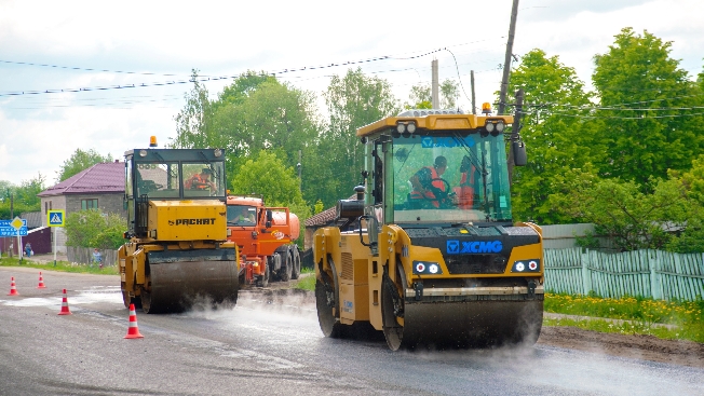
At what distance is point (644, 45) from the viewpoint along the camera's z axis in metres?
42.6

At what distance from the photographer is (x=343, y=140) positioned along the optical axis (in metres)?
78.2

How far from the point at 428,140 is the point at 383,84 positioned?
2542 inches

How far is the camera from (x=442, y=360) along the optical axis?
10.7 meters

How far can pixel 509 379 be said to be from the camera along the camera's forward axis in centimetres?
927

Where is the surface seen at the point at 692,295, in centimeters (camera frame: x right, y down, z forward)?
(710, 203, 1981)

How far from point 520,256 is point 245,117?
226 ft

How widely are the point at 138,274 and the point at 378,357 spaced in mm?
9069

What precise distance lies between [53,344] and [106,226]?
163ft

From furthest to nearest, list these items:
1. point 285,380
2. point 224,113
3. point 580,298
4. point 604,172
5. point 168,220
point 224,113, point 604,172, point 580,298, point 168,220, point 285,380

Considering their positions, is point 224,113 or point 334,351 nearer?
point 334,351

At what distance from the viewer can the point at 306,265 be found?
4509 cm

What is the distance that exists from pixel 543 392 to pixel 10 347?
819 centimetres

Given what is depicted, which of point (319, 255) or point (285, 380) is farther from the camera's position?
point (319, 255)

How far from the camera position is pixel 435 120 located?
11617 mm

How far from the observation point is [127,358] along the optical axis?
11.8 metres

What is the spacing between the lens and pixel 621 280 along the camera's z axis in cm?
2231

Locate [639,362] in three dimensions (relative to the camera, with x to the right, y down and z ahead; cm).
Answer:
(318, 181, 1050)

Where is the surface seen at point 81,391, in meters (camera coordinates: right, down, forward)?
(-2.67, 1.91, 9.38)

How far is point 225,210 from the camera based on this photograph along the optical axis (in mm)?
19297

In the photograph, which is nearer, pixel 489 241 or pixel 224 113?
pixel 489 241

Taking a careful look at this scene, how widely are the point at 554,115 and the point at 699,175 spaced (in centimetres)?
805

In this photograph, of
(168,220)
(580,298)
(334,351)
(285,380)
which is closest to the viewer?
(285,380)
